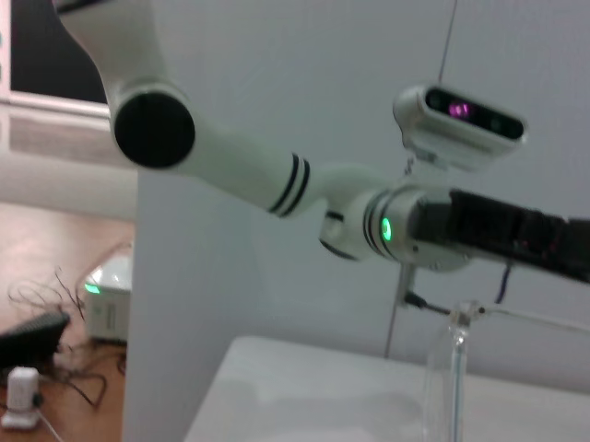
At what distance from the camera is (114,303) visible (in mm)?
1762

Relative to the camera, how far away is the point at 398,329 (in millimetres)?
783

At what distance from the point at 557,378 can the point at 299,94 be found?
0.53 m

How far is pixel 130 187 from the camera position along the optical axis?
304.8cm

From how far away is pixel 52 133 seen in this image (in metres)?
3.60

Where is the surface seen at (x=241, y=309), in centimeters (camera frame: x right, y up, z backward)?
(-8.7, -12.5, -80.1)

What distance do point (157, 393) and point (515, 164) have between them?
618 mm

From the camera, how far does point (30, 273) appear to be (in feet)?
6.68

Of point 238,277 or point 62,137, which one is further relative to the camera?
point 62,137

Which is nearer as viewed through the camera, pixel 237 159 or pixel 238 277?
pixel 237 159

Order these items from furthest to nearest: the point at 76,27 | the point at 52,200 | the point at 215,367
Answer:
the point at 52,200
the point at 215,367
the point at 76,27

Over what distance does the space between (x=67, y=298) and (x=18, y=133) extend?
1700 mm

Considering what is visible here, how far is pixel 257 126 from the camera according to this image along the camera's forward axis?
28.82 inches

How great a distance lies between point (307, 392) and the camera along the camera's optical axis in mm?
674

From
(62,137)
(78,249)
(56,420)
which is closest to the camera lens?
(56,420)

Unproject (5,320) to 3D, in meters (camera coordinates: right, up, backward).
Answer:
(-1.161, -0.384, -2.209)

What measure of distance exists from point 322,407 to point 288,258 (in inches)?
8.29

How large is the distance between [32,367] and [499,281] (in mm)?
1728

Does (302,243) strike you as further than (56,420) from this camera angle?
No

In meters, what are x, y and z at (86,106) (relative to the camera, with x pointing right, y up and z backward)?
(-1.507, 0.818, -3.941)

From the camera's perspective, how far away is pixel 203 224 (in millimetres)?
775

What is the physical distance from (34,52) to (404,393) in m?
3.97

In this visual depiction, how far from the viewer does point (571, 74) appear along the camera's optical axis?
0.69 metres
